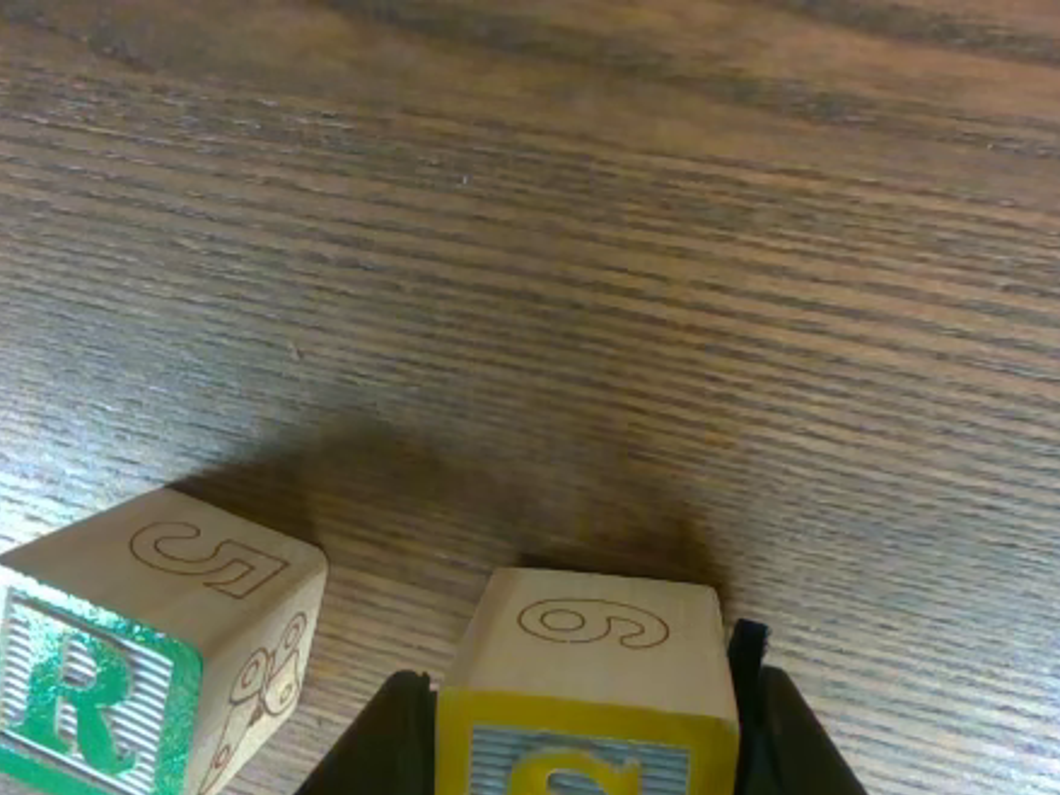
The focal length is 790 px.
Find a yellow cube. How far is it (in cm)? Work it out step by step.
Position in the image: (585, 699)
Endpoints: (438, 720), (737, 720)
Span in pixels = 737 - 438 = 299 px
True span ≈ 2.9 cm
Distance = focal length · true span / span in pixels = 790 · 2.9 / 299 = 7.7 cm
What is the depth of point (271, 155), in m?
0.104
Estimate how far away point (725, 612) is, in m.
0.105
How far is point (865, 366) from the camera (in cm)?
9.4
